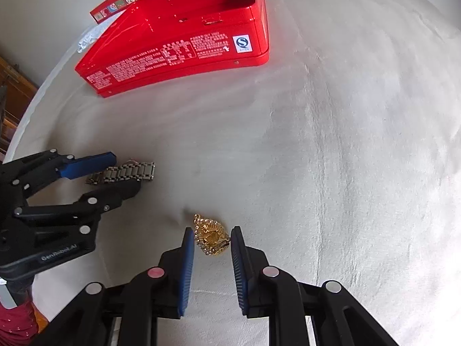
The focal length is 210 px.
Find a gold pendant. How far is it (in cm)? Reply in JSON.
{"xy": [212, 235], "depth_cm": 12.7}
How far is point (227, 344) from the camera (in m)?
0.108
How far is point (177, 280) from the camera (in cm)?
7.6
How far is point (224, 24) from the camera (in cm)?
14.6
